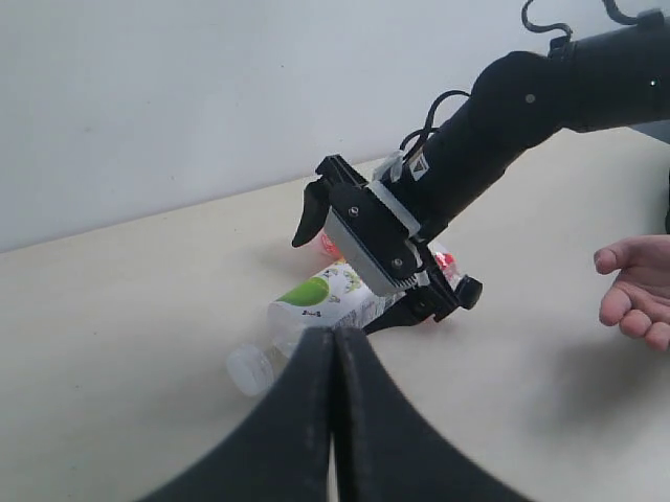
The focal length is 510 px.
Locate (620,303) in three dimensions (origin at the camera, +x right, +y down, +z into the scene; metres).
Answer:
(0.226, 0.060, 0.409)

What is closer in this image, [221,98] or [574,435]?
[574,435]

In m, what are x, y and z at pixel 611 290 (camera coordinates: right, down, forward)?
(0.227, 0.051, 0.425)

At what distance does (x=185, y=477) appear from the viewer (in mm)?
62

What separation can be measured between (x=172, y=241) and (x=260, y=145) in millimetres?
172

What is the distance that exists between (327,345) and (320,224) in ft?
0.960

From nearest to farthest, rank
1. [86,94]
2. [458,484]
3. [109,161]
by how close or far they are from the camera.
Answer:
[458,484], [86,94], [109,161]

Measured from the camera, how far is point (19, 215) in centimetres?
57.6

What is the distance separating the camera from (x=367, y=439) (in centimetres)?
7.3

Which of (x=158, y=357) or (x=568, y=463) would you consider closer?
(x=568, y=463)

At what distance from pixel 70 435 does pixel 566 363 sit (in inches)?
16.77

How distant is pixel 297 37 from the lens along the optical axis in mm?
628

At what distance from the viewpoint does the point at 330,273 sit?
1.567 ft

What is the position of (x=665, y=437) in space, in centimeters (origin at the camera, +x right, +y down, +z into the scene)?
(26.8, 16.9, 41.9)

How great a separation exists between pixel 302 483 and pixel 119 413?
416 mm

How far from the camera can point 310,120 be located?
701mm

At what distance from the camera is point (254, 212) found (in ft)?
2.177

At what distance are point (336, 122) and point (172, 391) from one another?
16.89 inches

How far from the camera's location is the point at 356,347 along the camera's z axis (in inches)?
4.09

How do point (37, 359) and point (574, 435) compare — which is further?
point (37, 359)

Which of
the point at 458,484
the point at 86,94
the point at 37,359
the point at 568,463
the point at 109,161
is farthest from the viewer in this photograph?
the point at 109,161

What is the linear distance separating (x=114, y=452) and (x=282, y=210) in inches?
13.82

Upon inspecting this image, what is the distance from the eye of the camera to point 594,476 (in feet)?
1.279
